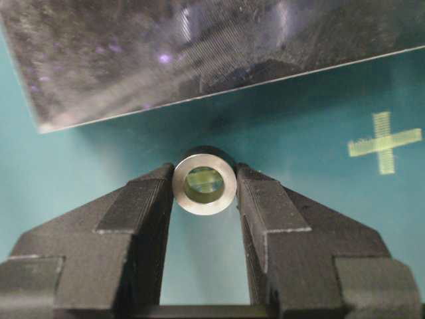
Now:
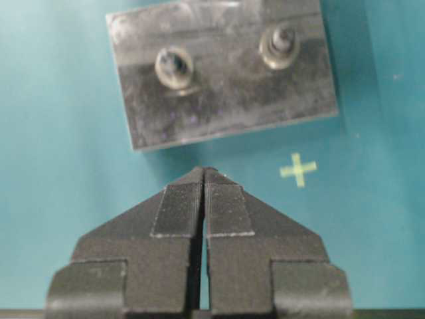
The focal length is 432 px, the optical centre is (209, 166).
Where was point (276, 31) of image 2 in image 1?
out of view
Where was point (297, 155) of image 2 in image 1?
[384, 117]
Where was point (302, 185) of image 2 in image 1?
[390, 170]
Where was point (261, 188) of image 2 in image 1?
[310, 181]
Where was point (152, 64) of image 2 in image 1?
out of view
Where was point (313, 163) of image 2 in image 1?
[416, 131]
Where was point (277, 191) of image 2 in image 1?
[340, 185]
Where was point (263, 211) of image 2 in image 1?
on the gripper
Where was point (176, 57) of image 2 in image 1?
out of view
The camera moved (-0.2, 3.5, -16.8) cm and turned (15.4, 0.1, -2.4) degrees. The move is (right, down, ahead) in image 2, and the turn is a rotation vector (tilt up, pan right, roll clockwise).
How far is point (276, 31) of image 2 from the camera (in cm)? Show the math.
In image 1: out of view, so can't triangulate
Estimated depth ≈ 25.3 cm
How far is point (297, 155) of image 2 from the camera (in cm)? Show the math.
In image 1: (384, 117)
Lens distortion: small
Corrected for the turn = (384, 117) rotated by (-15.4, -0.1, 2.4) degrees = (384, 241)
Disparity in x = 384 − 297 = 87 px
Pixels from centre = 384 − 209 = 175 px
Depth = (focal length × move right − pixels from centre × move ahead) / disparity = (432 × (-0.2) − 175 × (-16.8)) / 87 = (-86.4 − (-2940)) / 87 = 2853.6 / 87 = 32.8 cm
